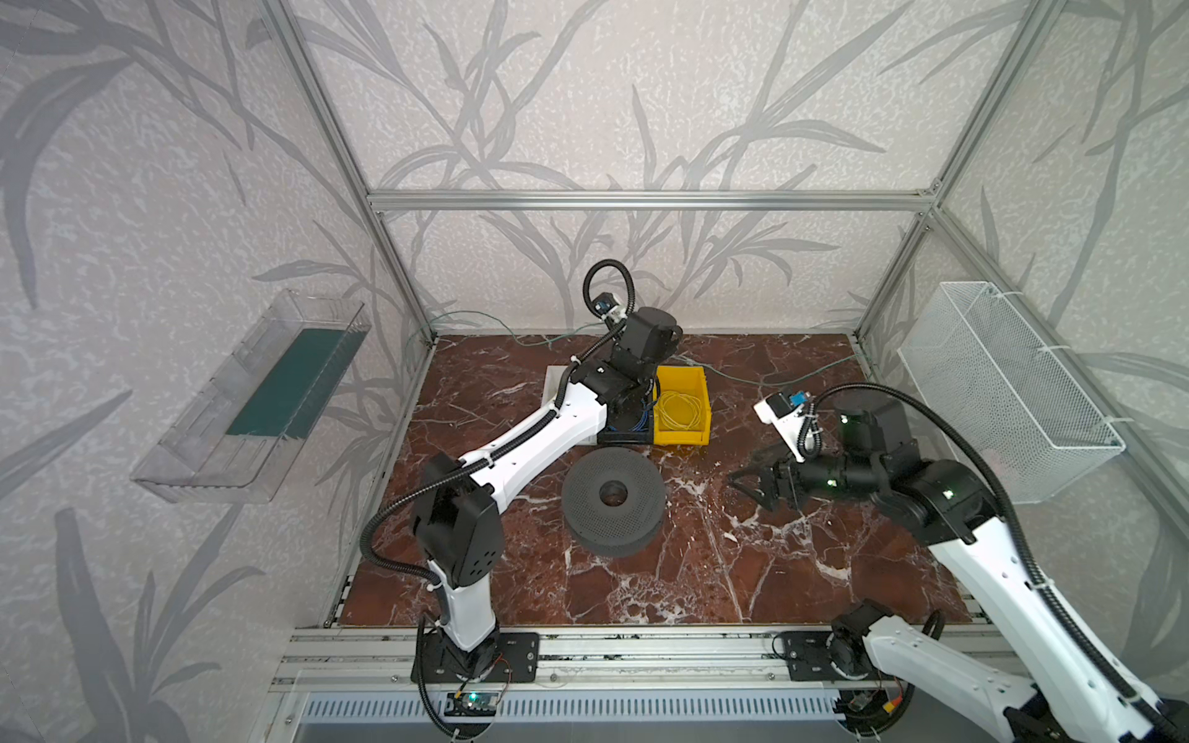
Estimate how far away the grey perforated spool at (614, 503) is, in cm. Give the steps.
Real size ≈ 19.4 cm
Opposite edges: (562, 503), (665, 503)
Apparent size = 665 - 562 = 103 px
Focal length ≈ 460 px
Distance from the camera = focal length · real size / apparent size = 460 · 19.4 / 103 = 86.6 cm
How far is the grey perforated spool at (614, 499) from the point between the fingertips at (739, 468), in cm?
34.7
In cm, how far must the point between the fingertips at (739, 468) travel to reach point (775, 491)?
9.8
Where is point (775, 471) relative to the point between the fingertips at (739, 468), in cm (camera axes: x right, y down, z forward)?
1.9, -1.7, -10.1
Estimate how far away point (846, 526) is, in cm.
90.3
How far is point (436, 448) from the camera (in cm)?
101.7
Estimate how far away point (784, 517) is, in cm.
91.3
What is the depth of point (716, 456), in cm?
100.5
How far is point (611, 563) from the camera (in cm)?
85.5
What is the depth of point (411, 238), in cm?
105.0
